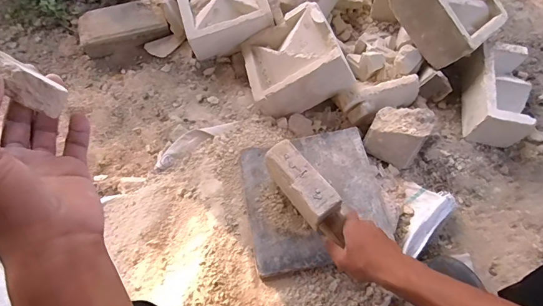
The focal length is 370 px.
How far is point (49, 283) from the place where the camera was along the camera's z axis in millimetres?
207

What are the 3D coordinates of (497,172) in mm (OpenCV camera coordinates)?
(477, 42, 780)

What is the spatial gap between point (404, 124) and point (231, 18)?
0.46 metres

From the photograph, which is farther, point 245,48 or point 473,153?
point 245,48

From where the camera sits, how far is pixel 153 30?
0.89 m

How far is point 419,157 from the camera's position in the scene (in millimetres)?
796

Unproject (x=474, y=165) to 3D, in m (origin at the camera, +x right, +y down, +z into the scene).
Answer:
(0.433, 0.026, 0.786)

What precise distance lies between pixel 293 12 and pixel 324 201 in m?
0.47

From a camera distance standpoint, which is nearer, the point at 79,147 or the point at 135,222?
the point at 79,147

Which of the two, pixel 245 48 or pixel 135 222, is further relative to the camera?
pixel 245 48

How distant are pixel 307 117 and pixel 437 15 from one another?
336mm

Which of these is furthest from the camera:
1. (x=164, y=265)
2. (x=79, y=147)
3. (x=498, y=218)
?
(x=498, y=218)

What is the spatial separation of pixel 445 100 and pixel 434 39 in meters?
0.17

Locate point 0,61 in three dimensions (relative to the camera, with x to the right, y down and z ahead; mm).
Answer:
(-168, -57, 229)

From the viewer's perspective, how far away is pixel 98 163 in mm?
794

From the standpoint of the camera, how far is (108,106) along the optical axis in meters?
0.85

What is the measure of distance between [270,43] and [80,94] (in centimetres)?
46.5

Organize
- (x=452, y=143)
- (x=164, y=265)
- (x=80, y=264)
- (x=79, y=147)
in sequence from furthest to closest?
(x=452, y=143), (x=164, y=265), (x=79, y=147), (x=80, y=264)

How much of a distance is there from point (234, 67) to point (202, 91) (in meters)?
0.10

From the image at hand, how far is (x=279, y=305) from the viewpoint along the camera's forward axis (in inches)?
24.07

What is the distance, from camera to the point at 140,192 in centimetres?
73.0

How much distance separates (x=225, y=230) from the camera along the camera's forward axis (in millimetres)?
652

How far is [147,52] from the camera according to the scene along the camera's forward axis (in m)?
0.92
